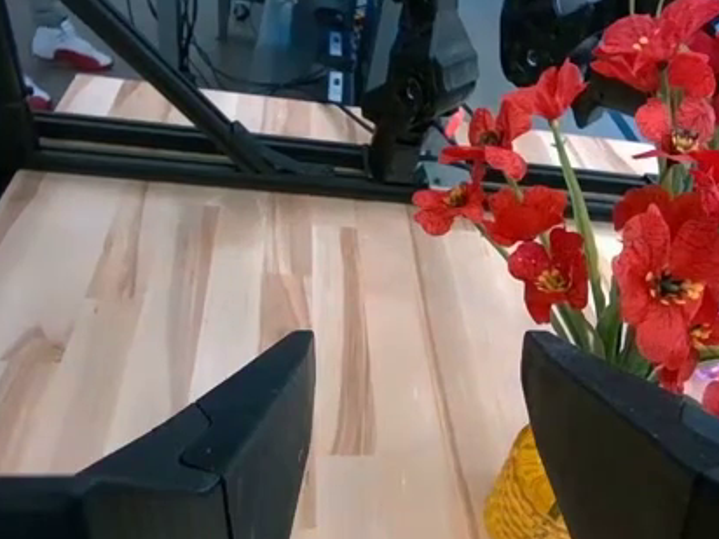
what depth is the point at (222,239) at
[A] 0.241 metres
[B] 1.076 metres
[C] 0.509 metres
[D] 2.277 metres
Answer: C
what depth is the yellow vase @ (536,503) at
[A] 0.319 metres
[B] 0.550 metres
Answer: A
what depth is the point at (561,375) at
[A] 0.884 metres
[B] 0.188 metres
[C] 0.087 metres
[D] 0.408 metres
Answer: C
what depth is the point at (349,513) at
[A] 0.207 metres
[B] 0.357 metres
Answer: B
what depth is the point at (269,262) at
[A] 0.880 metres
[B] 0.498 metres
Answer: B
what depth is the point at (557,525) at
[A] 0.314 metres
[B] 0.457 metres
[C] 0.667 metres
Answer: A
